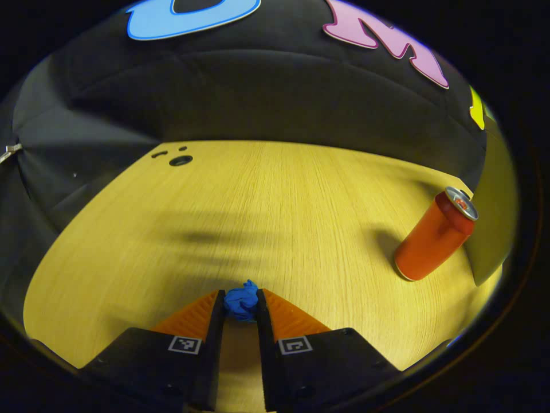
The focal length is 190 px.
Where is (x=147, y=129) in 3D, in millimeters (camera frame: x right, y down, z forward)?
(-316, -236, 351)

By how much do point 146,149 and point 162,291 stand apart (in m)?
0.456

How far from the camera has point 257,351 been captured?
0.352 ft

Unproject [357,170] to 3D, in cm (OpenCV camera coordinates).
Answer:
(18.8, -9.0, 37.6)

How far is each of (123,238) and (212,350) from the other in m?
0.219

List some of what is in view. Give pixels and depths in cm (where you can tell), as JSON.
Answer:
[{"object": "pop can", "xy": [436, 235]}, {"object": "desk", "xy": [238, 218], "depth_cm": 23.7}, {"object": "crumpled paper", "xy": [242, 300], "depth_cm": 11.7}]

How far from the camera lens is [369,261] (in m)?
0.199

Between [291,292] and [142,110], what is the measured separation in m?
0.501

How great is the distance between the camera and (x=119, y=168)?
1.249 feet

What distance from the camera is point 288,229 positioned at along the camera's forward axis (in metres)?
0.230

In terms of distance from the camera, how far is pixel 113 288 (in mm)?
125

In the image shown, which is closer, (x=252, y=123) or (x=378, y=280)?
(x=378, y=280)

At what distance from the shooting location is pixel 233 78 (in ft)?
0.875

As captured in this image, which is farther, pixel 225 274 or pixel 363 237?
pixel 363 237

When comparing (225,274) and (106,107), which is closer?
(225,274)

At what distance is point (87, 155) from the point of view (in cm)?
28.7

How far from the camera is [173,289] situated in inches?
5.75

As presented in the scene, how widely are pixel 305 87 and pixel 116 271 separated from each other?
0.457 m
